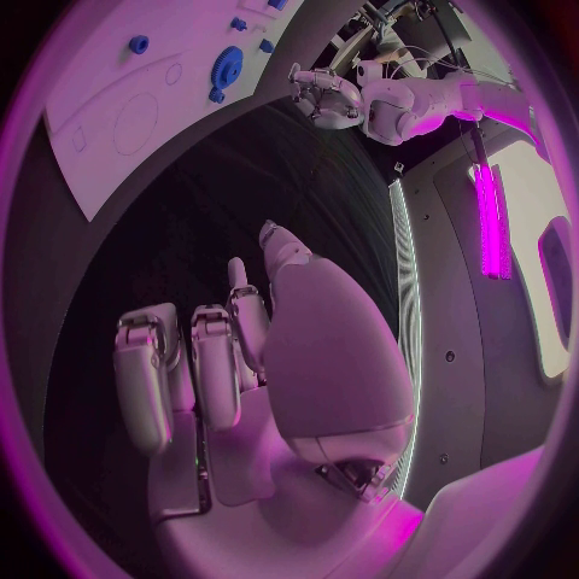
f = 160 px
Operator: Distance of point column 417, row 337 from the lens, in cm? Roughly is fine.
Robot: 114 cm
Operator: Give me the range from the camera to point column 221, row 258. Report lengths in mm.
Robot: 576 mm
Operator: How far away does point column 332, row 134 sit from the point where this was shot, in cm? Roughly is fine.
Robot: 150 cm
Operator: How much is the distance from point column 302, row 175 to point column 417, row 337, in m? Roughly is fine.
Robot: 1.44 m
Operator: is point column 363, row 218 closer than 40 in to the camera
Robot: no
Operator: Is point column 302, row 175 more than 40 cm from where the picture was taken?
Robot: yes
